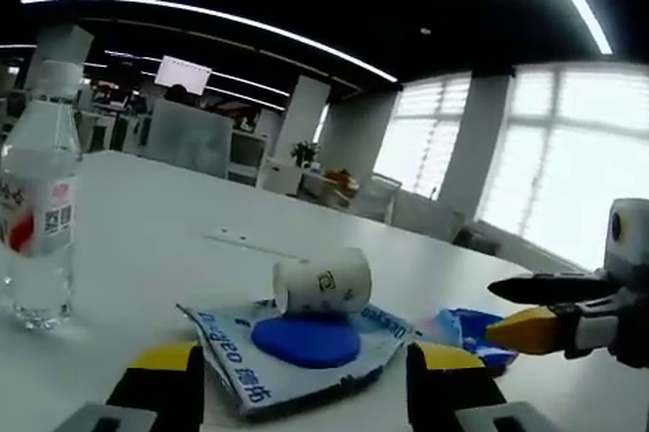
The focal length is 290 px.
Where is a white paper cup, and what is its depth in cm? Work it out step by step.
Pixel: (334, 285)
Opposite edges: (320, 260), (324, 314)
Size in pixels = √((324 − 320)² + (314 − 260)²) = 54 px
Real size ≈ 5.3 cm
Distance = focal length × real size / size in pixels = 290 × 5.3 / 54 = 28.5 cm
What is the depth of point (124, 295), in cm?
21.5
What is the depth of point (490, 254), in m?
2.137
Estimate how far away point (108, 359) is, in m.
0.142
